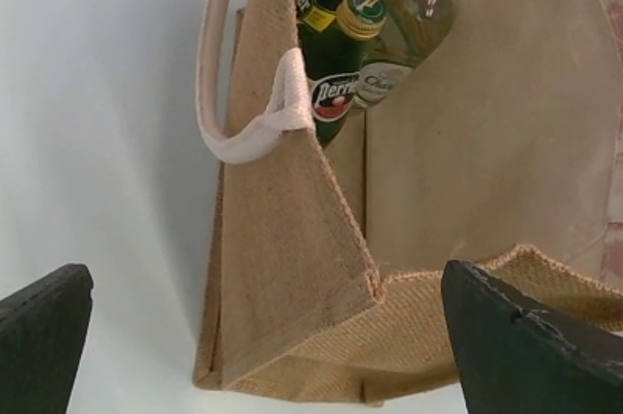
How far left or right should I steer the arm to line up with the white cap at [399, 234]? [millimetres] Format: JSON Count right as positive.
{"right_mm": null}

Along the approach direction, how far must the gripper still advance to reach the tan bag at [500, 182]? [millimetres] Format: JSON
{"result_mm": 197}

